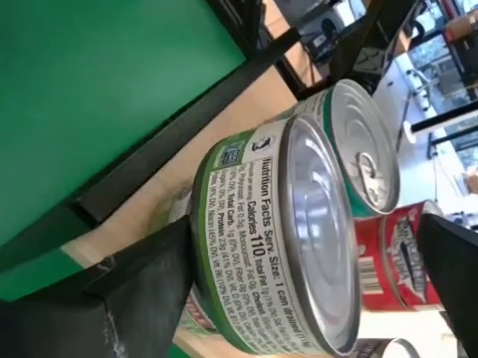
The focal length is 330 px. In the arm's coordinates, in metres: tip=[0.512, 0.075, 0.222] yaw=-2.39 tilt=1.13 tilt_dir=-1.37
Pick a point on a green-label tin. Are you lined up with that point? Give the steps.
Green-label tin: at (267, 248)
Going straight down, the gripper lands at: (317, 231)
Error right in the image: about -0.022 m
Error up in the image: about -0.011 m
Image right, in the arm's axes = (cos(yaw), sin(yaw)) = (cos(-2.39), sin(-2.39)) = (-0.731, -0.683)
Image up, in the arm's axes = (-sin(yaw), cos(yaw)) = (0.683, -0.731)
Move = error right * image right + error up * image up = -0.022 * (-0.731, -0.683) + (-0.011) * (0.683, -0.731) = (0.009, 0.023) m
New position = tip + move = (0.512, 0.075) + (0.009, 0.023) = (0.521, 0.098) m
Distance to move = sqrt(0.009^2 + 0.023^2) = 0.025 m
Lined up (within 0.02 m)? 0.025 >= 0.02, so no
